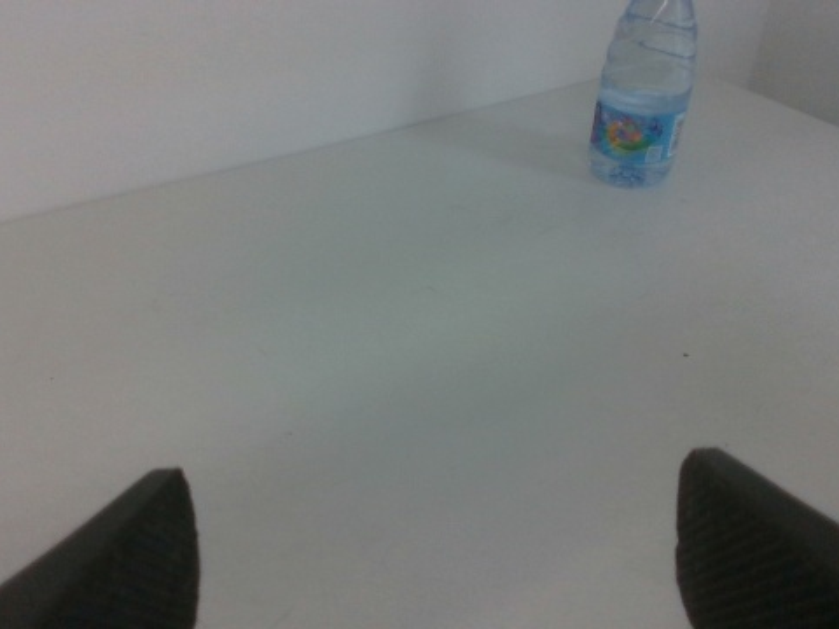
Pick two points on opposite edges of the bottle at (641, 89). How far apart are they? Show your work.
Real span ≈ 6.4 cm
Edge pixels: (600, 82), (690, 99)
Span in pixels = √((690 - 600)² + (99 - 82)²) = 92 px
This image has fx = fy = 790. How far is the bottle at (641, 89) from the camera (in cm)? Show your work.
Depth = focal length · real span / span in pixels = 790 · 6.4 / 92 = 55.0 cm
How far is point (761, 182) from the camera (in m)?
0.620
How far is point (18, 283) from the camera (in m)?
0.505
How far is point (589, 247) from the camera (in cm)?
54.6
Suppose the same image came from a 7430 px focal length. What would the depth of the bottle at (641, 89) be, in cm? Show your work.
Depth = focal length · real span / span in pixels = 7430 · 6.4 / 92 = 516.9 cm
